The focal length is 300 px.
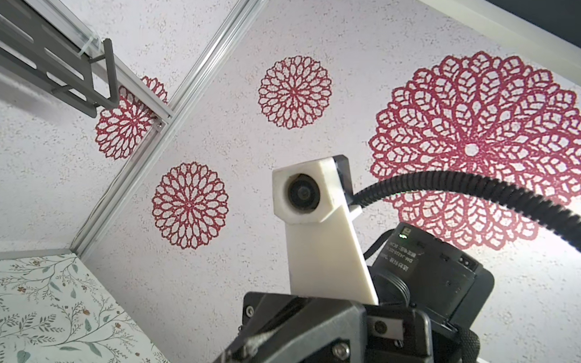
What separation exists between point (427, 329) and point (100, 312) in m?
0.639

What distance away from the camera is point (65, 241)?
2.152 feet

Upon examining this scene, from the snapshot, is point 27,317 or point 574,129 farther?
point 574,129

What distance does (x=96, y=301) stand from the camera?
0.566m

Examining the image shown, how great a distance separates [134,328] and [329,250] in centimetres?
61.6

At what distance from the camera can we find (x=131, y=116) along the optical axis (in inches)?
25.22

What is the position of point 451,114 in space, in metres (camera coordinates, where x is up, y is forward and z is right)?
(0.126, 0.736, 0.321)

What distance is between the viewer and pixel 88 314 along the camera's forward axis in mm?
519

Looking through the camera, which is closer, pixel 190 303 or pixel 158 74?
pixel 158 74

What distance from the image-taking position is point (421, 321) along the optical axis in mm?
159

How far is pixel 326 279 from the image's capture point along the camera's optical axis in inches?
7.45

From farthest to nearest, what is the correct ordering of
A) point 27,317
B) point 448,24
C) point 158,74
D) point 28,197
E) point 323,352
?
point 448,24 → point 158,74 → point 28,197 → point 27,317 → point 323,352

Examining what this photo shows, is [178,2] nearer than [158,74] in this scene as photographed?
Yes

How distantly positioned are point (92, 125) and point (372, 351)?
2.062ft

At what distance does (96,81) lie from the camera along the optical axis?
462mm

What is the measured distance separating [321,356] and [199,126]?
2.268ft

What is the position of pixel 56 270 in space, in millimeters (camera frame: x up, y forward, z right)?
(-179, 545, -507)

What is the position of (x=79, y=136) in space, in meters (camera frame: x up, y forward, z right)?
(0.088, 0.537, -0.427)

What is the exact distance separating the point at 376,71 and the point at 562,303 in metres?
0.553

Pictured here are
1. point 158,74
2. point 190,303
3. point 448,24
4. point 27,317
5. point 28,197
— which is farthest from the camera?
point 448,24

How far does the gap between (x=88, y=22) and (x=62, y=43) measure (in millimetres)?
83

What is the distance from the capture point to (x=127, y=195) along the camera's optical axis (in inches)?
28.37

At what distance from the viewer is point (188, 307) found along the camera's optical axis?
2.247 ft
